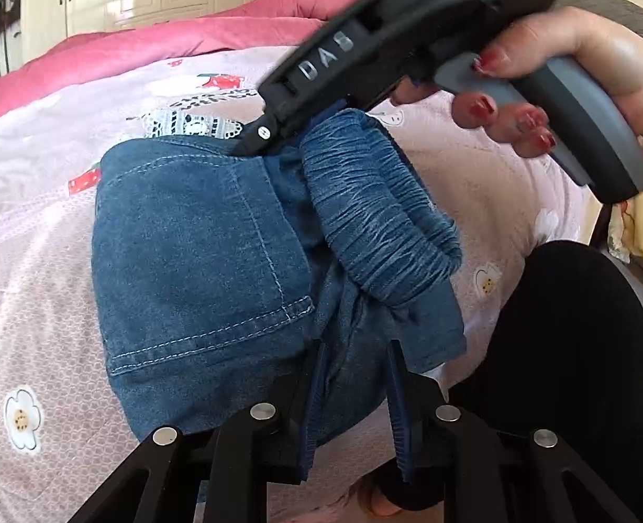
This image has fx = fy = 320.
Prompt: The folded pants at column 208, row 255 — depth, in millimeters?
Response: 122 millimeters

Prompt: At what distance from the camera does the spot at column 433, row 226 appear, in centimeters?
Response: 13 centimeters

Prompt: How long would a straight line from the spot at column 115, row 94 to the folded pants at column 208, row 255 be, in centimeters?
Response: 52 centimeters

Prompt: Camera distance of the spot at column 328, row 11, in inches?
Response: 36 inches

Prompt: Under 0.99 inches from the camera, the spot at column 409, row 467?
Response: no

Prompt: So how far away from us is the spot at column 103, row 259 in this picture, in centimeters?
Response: 13 centimeters

